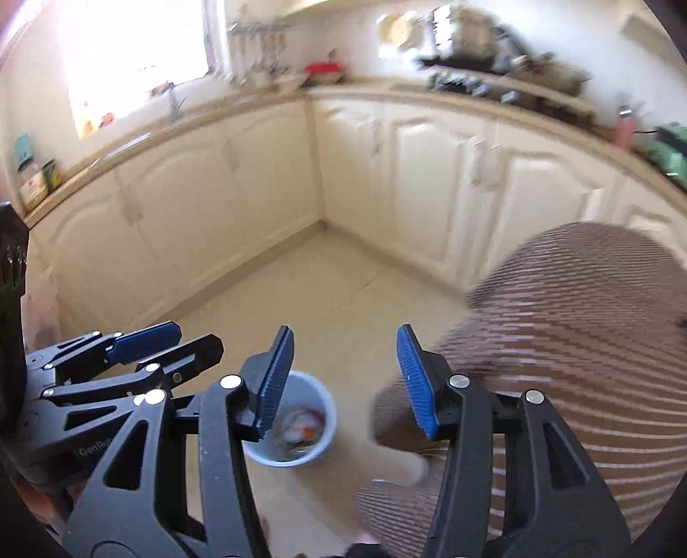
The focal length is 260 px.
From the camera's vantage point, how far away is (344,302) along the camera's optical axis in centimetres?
109.6

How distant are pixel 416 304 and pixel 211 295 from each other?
926 millimetres

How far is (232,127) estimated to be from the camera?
2.802ft

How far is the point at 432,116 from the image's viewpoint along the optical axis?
0.691m

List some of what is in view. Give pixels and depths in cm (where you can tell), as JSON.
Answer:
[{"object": "light blue bin", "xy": [320, 408]}, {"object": "cluttered worktop", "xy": [494, 92], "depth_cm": 59.6}, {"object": "tiled floor", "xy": [344, 309], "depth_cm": 106.4}]

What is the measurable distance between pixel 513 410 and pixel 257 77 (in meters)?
1.771

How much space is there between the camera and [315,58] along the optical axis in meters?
1.406

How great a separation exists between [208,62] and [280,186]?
0.987m

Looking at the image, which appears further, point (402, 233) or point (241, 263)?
point (241, 263)

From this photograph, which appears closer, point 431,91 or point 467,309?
point 431,91

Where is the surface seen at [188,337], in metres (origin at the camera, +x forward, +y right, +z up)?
(0.970, -0.679, -0.315)

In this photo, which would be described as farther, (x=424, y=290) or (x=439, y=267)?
(x=424, y=290)

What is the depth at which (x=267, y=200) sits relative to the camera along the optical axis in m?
1.138

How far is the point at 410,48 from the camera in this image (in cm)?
102.6

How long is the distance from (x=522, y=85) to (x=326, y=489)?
129.2 cm

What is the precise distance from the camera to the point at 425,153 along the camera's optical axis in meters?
0.792

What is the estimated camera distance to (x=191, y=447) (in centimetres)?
61.1

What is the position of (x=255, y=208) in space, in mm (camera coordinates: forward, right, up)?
(1113, -402, 249)
